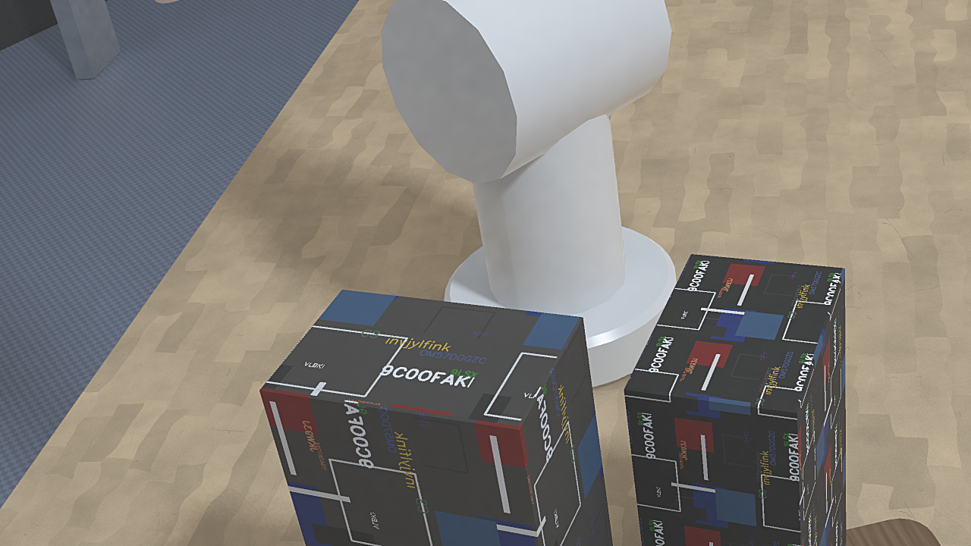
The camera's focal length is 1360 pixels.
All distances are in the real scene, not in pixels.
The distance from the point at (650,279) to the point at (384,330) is 12.4 inches.
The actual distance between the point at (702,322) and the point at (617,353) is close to 9.0 inches.
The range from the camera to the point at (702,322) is 20.9 inches.
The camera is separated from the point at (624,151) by 39.3 inches.
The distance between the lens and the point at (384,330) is 19.9 inches.
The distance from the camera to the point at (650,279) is 31.1 inches.
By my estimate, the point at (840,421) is 22.7 inches from the camera.
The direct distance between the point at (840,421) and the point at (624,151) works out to 17.7 inches.
